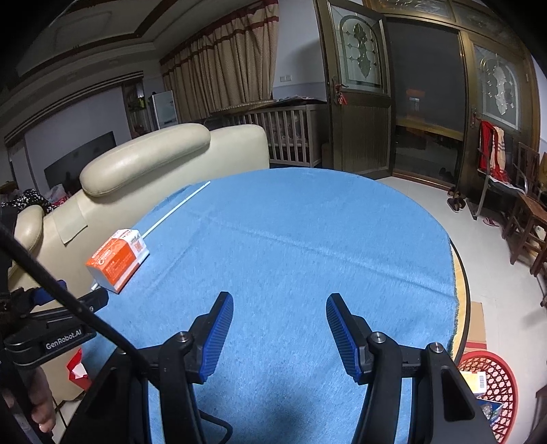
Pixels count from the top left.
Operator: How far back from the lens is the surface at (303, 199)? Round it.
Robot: about 55 centimeters
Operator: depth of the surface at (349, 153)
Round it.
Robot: about 185 centimeters
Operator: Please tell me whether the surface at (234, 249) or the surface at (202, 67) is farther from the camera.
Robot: the surface at (202, 67)
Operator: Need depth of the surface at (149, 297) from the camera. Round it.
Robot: about 32 centimeters
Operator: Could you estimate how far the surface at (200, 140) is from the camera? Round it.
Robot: about 71 centimeters
